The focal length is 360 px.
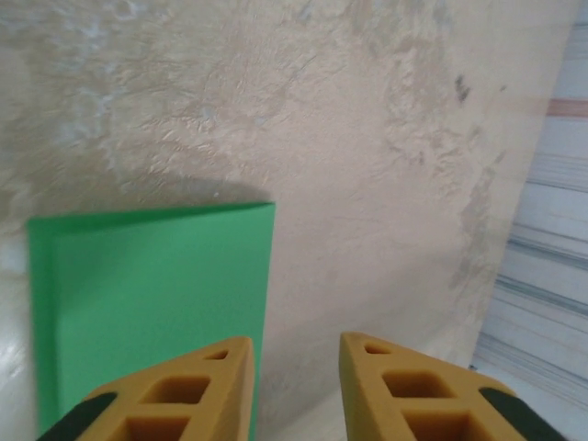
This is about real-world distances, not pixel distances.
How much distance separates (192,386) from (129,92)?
0.092 metres

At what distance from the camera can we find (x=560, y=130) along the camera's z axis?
537 mm

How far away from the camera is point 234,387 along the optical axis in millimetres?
69

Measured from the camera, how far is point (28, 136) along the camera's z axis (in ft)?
0.327

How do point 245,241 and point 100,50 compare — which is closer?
point 100,50

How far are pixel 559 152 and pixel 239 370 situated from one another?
0.642 metres

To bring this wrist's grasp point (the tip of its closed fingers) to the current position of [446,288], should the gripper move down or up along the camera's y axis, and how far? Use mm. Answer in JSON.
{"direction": "down", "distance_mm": 45}

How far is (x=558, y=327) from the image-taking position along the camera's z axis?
0.568 m

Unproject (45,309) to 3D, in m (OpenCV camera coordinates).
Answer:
(-0.078, 0.029, 0.113)

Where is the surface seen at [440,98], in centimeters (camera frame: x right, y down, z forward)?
(11.3, -9.0, 26.8)

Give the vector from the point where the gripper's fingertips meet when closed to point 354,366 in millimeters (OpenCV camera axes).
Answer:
(12, -4, -20)

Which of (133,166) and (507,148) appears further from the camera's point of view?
(507,148)

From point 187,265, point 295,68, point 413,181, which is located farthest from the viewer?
point 413,181

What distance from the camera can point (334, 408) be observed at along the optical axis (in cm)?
28.6

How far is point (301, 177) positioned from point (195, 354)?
12.0 centimetres

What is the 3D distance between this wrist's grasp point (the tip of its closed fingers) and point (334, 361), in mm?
187

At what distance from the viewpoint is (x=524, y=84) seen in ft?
1.327

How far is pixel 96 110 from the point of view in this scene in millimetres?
110

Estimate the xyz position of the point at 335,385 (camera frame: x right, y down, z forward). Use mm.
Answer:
(35, 129, 276)

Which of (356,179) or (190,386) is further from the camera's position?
(356,179)

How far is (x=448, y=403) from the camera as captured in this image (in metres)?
0.059

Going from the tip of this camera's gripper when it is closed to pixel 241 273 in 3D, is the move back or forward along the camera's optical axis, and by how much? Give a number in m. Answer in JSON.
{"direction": "forward", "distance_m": 0.069}

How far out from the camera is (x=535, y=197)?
1.863 ft

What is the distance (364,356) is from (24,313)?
0.105 m

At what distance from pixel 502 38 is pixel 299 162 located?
0.888 ft

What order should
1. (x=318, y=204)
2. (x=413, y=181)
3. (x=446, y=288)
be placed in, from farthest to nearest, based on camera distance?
1. (x=446, y=288)
2. (x=413, y=181)
3. (x=318, y=204)

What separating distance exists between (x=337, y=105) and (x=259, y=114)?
0.175ft
